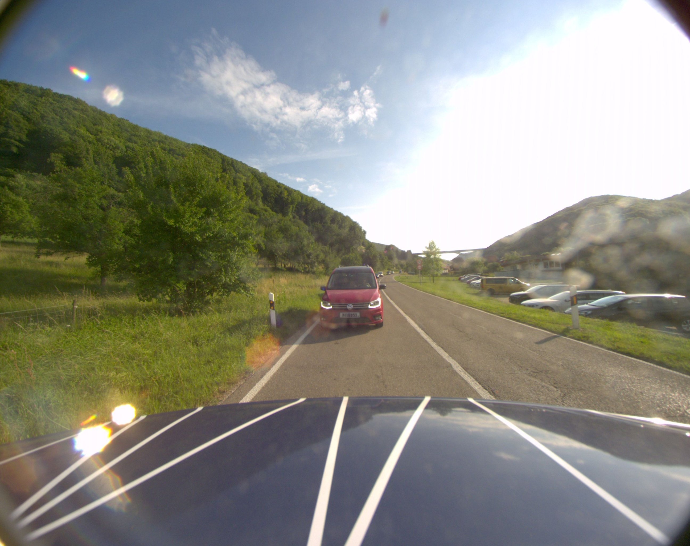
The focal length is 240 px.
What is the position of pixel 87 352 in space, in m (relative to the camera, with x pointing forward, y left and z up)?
(4.77, 5.10, -1.50)

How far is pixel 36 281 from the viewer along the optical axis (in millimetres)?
14024

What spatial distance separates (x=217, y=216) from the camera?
11064 millimetres

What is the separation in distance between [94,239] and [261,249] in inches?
813

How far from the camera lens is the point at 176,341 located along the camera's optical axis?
4984 mm

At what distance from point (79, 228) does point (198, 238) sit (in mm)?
12151

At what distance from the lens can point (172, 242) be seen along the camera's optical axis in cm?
946

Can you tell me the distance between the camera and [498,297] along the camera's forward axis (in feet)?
81.4

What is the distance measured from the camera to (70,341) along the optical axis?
5.79 metres

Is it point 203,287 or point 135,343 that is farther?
point 203,287

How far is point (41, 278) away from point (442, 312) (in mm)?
23729

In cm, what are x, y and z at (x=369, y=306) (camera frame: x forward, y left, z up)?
(627, -59, -80)

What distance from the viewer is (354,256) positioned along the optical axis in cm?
7276

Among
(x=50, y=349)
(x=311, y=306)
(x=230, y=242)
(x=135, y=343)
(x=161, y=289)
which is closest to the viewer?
(x=50, y=349)

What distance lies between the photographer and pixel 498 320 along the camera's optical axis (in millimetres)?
8235

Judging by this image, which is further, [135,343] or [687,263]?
[687,263]

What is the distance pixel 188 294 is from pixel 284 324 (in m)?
5.53

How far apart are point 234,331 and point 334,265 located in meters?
37.5

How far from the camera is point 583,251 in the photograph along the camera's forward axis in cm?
3281

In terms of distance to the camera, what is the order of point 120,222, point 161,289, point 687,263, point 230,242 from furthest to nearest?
point 687,263, point 120,222, point 230,242, point 161,289

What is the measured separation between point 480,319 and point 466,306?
308 centimetres

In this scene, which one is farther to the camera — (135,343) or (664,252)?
(664,252)

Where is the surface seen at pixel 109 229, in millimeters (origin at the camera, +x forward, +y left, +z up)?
(16030, 15700, 3038)
